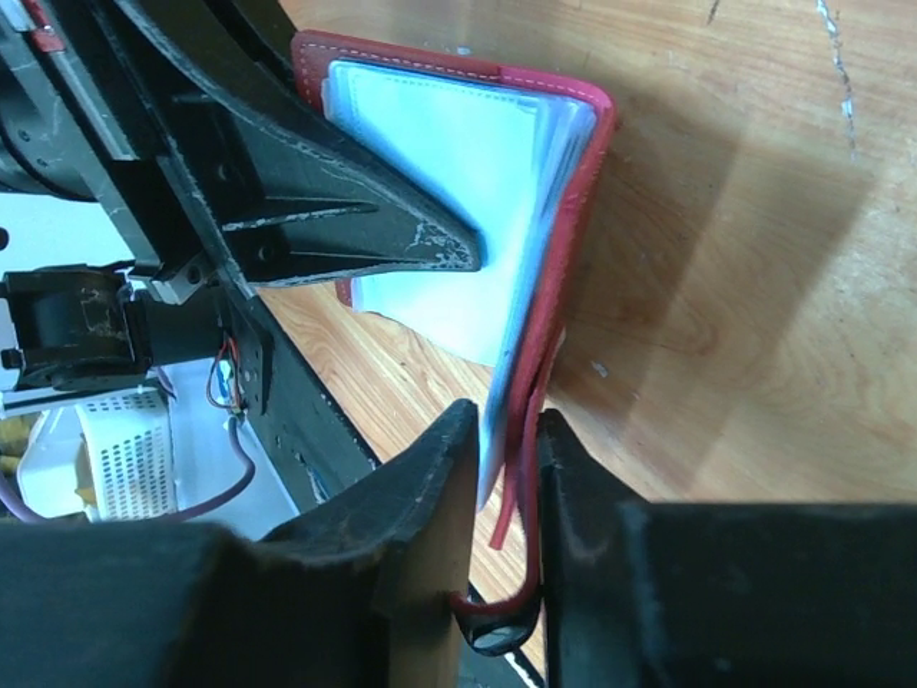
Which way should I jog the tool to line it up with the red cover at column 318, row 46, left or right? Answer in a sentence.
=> In the photo, the red cover at column 318, row 46 is found to the left of the gripper.
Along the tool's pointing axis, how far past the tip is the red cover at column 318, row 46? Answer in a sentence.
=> Ignoring sideways offset, the red cover at column 318, row 46 is ahead of the fingertips along the approach axis by 84 mm.
